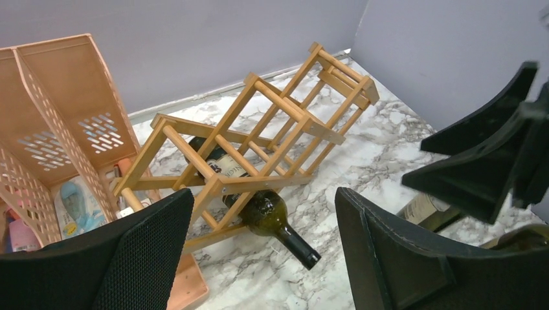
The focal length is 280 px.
Please report the distance between the lens and pixel (257, 20).
(A) 115 centimetres
(B) 66 centimetres
(B)
What depth does the camera see the bottle at pixel (285, 229) at?
(A) 44 centimetres
(B) 98 centimetres
(C) 65 centimetres
(A)
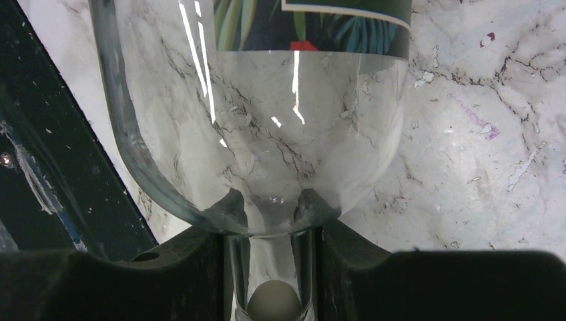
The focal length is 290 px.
Please report the distance between the lens and the black mounting rail at pixel (41, 168).
(A) 10 centimetres
(B) 20 centimetres
(B)
What depth does the camera see pixel (504, 121) at?
(A) 7 centimetres
(B) 12 centimetres
(B)
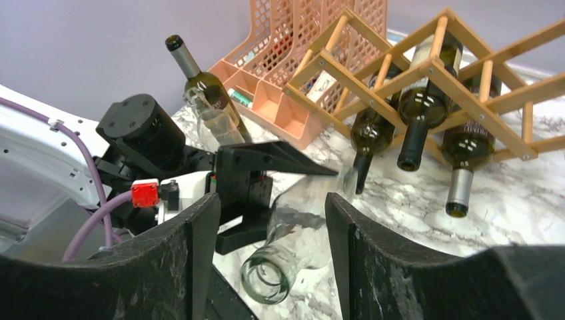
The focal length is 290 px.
Please report the distance between the lens and pixel (421, 13).
(A) 114 centimetres
(B) 70 centimetres
(C) 43 centimetres
(B)
What depth does the camera see pixel (501, 235) at?
(A) 79 centimetres
(B) 45 centimetres
(B)
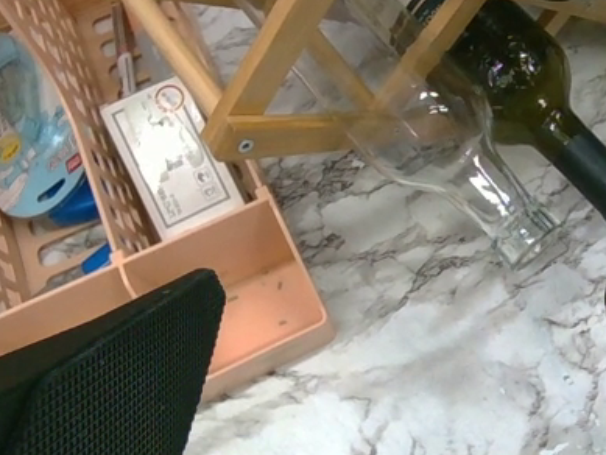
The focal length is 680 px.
Please report the distance between the lens and the bottle necks at pixel (597, 173).
(A) 34 centimetres
(B) 21 centimetres
(C) 13 centimetres
(A)
What depth does the camera see pixel (443, 315) at?
(A) 162 centimetres
(B) 21 centimetres
(C) 82 centimetres
(D) 42 centimetres
(D)
